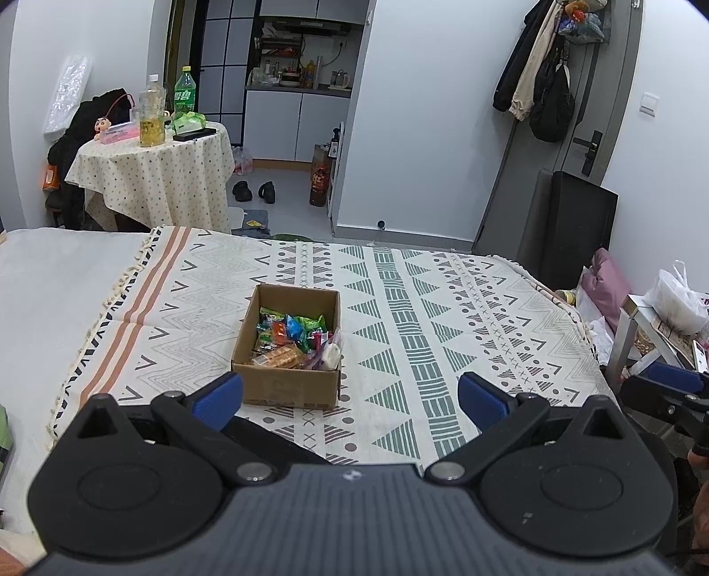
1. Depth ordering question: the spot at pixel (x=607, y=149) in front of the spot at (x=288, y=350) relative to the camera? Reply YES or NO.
NO
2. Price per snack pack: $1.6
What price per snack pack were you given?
The price given is $1.6 per snack pack.
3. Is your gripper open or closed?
The gripper is open, with its two blue-padded fingers spread apart.
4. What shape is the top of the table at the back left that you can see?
The table top is round.
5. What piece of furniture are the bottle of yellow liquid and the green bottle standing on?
The cloth-covered table
